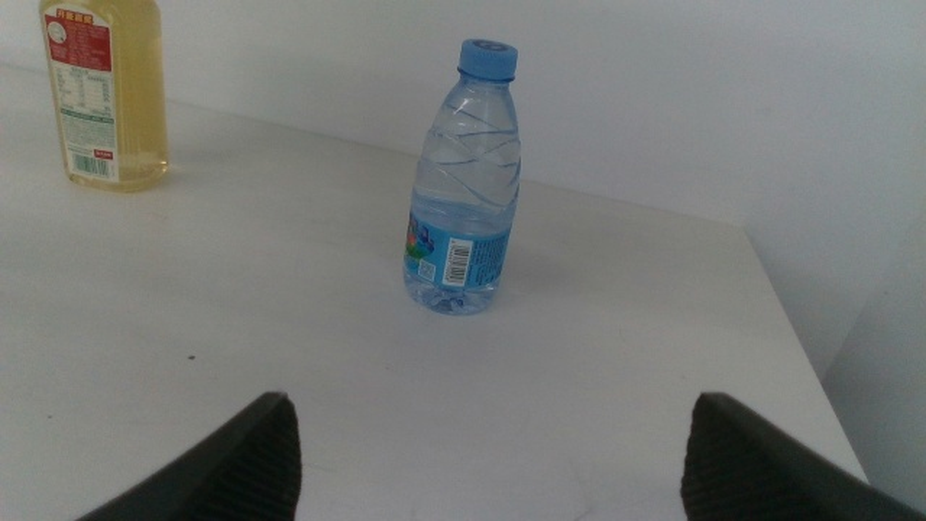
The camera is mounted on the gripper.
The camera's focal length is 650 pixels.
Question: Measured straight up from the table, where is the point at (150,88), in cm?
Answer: roughly 7.7cm

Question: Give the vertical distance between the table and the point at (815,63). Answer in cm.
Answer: roughly 16.0cm

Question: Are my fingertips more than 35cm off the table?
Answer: no

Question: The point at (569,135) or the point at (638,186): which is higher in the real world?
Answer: the point at (569,135)

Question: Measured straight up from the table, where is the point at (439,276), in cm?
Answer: roughly 2.7cm

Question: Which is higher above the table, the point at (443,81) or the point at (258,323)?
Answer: the point at (443,81)

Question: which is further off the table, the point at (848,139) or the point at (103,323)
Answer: the point at (848,139)

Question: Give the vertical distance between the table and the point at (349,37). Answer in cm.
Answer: roughly 10.2cm

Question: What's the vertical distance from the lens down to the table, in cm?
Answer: roughly 23.5cm

